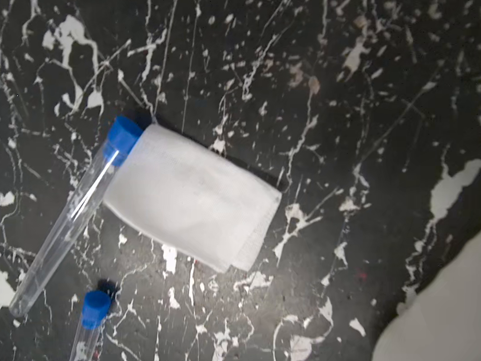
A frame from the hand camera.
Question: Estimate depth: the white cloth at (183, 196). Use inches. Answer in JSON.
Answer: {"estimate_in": 6.3}

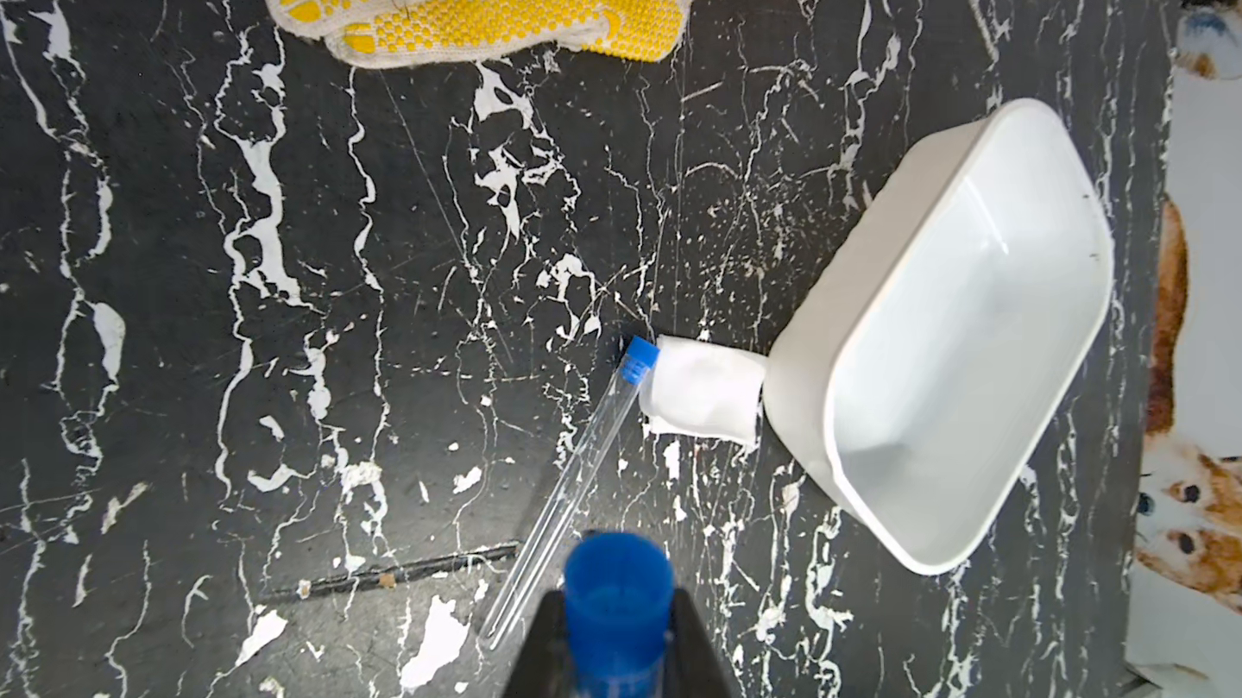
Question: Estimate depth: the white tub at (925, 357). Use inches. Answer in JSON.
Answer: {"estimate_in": 15.6}

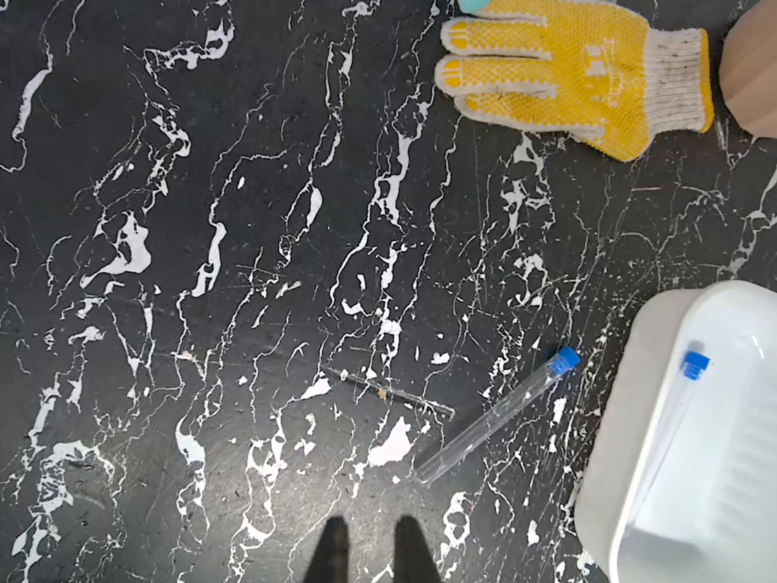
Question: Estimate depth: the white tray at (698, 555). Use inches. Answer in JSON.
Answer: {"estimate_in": 15.9}

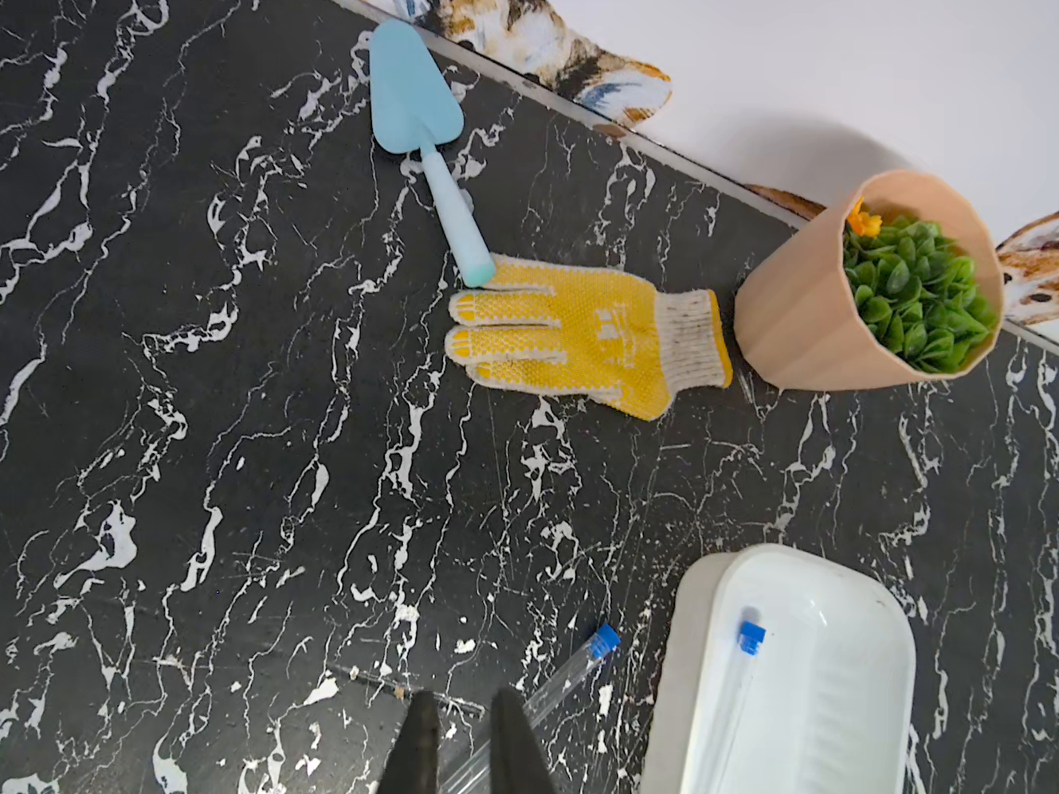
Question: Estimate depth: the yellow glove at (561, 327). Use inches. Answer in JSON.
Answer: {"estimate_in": 16.1}

